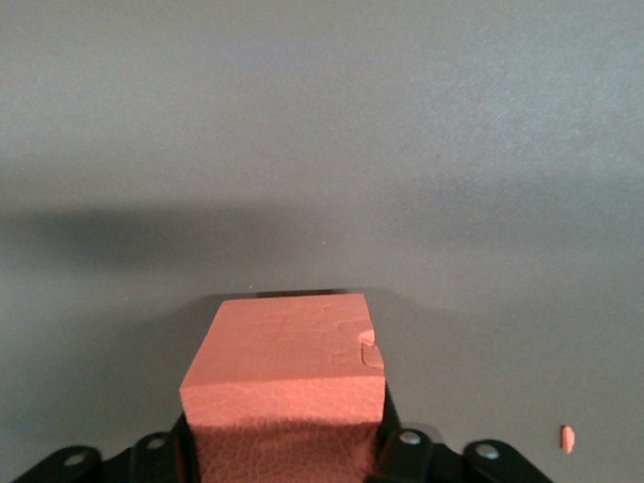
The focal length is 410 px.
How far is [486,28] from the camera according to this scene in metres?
0.172

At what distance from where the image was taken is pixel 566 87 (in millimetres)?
174

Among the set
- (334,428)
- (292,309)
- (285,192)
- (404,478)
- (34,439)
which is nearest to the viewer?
(404,478)

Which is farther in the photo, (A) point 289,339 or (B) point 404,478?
(A) point 289,339

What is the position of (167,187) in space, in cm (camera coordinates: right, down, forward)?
(-7.0, -2.5, 18.6)

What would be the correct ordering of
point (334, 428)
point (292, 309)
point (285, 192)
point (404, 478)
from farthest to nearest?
point (285, 192) → point (292, 309) → point (334, 428) → point (404, 478)

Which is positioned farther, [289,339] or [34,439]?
[34,439]

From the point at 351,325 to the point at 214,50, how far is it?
0.129 metres

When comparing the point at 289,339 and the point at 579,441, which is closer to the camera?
the point at 289,339

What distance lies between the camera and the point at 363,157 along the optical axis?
182mm

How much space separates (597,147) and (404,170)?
0.083 meters

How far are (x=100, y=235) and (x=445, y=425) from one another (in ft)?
0.619

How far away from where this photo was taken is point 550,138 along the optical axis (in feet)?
0.582

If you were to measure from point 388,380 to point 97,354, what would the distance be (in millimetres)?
143

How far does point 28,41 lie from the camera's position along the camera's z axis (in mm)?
179

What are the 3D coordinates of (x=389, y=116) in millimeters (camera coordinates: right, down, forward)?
(29, -54, 179)

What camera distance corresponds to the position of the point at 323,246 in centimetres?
18.9

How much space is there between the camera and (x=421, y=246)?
0.187m

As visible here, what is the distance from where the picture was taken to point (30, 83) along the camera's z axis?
0.182 metres

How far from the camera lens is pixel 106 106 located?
0.182 m

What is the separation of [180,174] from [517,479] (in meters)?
0.166

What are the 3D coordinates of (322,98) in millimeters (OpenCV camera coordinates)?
(0, -62, 179)

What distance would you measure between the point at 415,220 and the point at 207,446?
122mm
